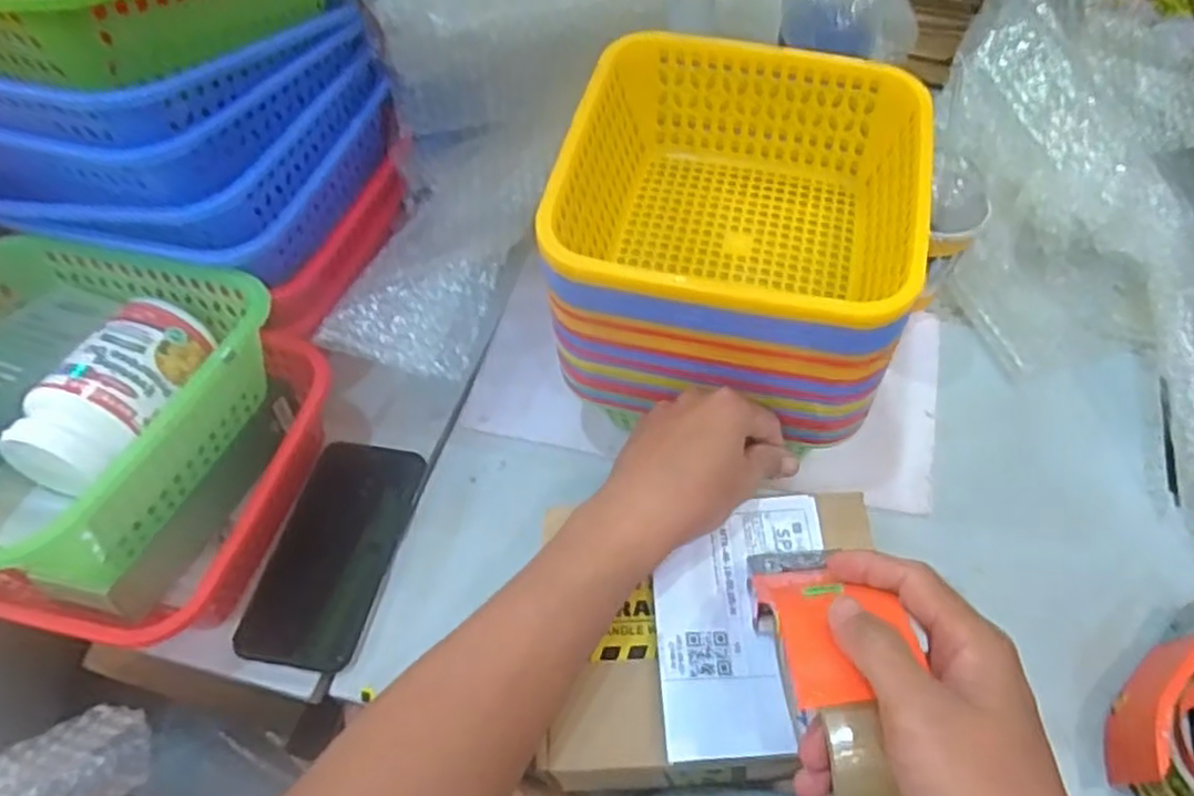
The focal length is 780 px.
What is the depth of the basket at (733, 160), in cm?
51.6
